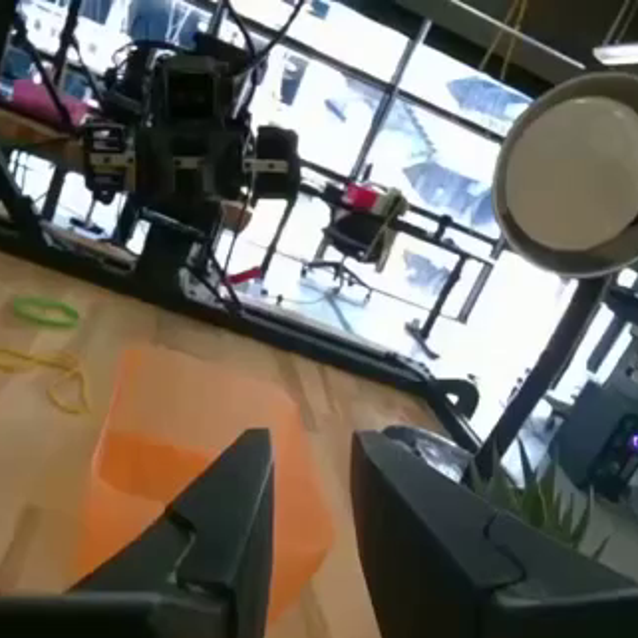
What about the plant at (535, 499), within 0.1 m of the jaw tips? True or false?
false
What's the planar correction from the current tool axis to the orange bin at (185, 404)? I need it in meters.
left: 0.069 m / down: 0.144 m
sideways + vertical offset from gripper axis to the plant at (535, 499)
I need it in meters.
right: 0.139 m / down: 0.147 m
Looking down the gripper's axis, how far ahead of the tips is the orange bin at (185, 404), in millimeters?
332 mm
